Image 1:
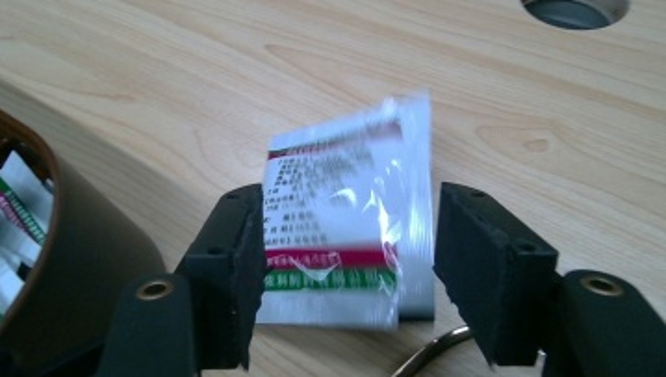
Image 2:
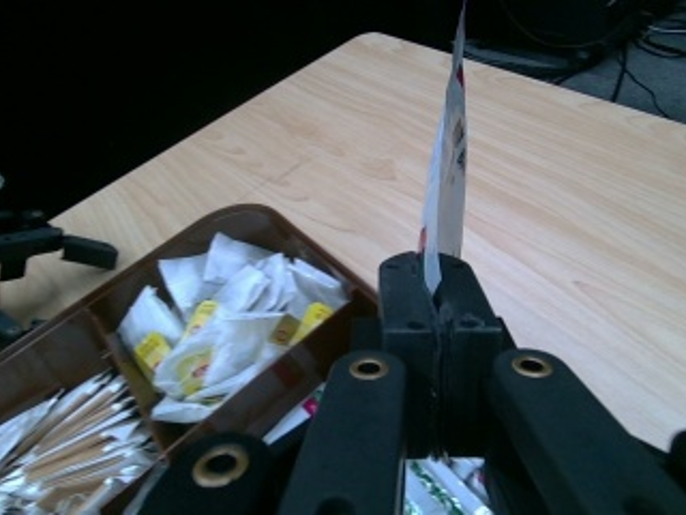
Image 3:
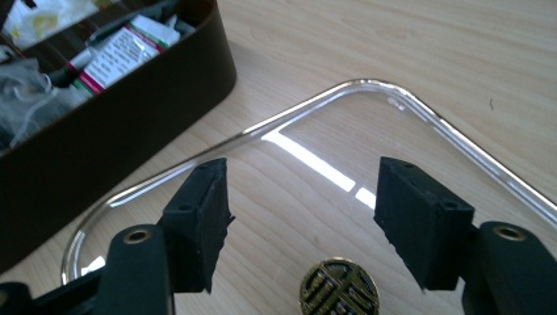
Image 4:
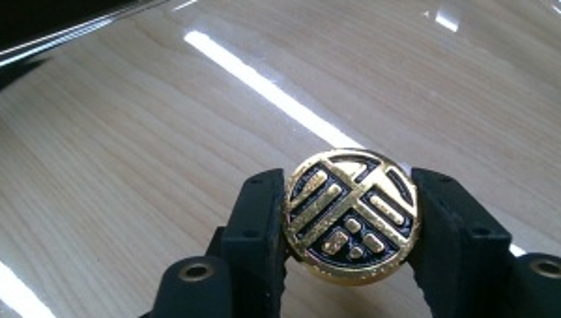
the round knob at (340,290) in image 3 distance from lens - 120 millimeters
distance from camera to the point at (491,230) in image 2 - 331 millimeters
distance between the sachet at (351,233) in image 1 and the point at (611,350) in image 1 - 96 millimeters
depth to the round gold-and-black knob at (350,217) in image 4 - 88 millimeters
